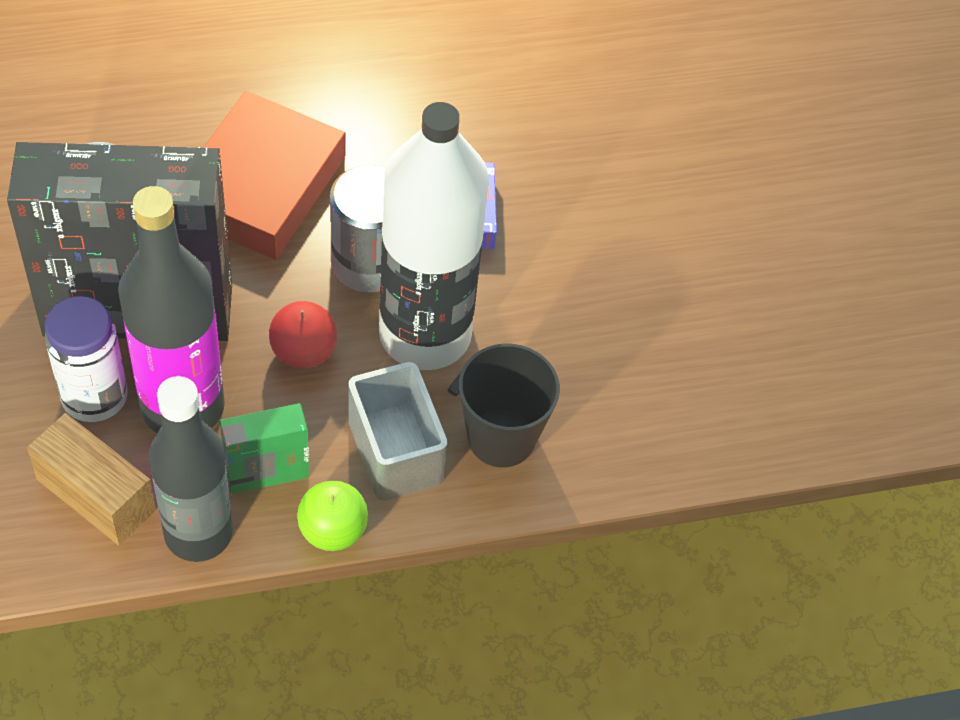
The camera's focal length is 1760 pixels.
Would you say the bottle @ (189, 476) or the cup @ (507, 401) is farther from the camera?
the cup
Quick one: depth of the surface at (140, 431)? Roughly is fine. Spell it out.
one hundred fifty-nine centimetres
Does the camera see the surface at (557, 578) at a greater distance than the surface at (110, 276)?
yes
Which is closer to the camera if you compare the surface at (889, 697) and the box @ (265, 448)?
the box @ (265, 448)
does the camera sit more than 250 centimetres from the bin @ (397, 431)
no
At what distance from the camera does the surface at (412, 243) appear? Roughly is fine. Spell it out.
one hundred forty-eight centimetres
